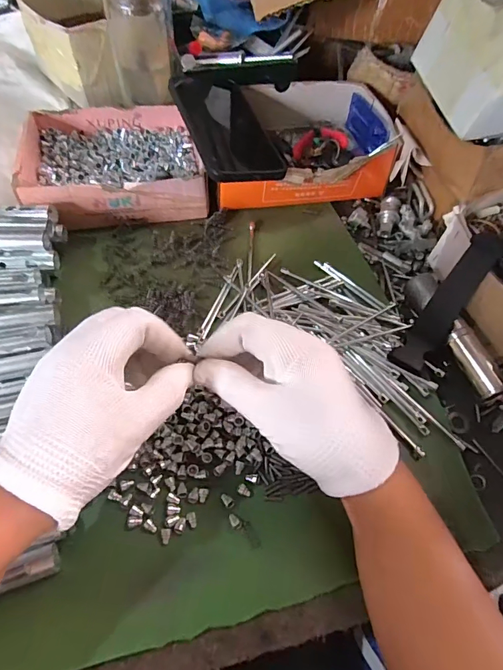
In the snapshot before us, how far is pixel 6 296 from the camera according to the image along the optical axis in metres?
0.324

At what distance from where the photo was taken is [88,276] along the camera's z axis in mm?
386

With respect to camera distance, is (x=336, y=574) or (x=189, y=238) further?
(x=189, y=238)

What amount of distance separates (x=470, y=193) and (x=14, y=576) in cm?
45.2

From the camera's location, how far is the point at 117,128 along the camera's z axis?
1.496 feet

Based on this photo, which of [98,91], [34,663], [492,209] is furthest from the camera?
[98,91]

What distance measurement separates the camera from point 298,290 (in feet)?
1.252

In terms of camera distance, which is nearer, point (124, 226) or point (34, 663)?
point (34, 663)

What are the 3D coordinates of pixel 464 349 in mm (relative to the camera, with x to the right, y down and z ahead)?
(177, 12, 340)

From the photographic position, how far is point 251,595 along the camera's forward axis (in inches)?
10.32

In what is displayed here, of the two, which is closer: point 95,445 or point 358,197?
point 95,445

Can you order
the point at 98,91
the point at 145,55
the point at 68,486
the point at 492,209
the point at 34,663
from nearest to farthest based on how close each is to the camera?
the point at 68,486 < the point at 34,663 < the point at 492,209 < the point at 145,55 < the point at 98,91

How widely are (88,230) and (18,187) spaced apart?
0.226ft

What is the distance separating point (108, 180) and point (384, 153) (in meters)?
0.289

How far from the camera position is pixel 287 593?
0.264 metres

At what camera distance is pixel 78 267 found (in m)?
0.392

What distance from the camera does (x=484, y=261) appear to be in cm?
32.2

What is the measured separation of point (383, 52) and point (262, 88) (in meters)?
0.177

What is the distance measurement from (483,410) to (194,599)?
0.862ft

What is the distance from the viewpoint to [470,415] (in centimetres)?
33.7

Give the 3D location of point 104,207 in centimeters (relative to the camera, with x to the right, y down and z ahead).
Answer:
(-14.2, -12.3, 39.6)

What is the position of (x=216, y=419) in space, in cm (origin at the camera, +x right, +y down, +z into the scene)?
(-2.7, 6.5, 31.3)

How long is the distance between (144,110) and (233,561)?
0.451 meters
